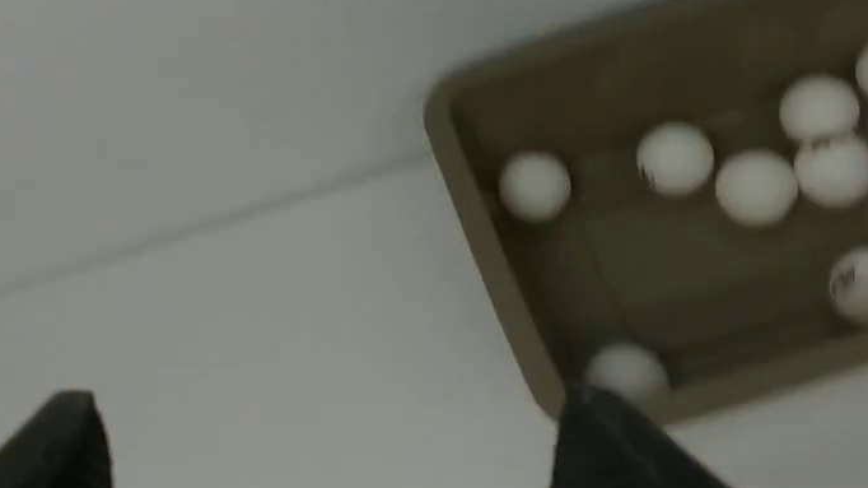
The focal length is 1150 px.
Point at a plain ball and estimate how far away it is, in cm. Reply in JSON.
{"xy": [676, 152], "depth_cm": 61.0}
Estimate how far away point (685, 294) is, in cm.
59.8
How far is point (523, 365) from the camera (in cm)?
49.7
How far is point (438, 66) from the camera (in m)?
0.629
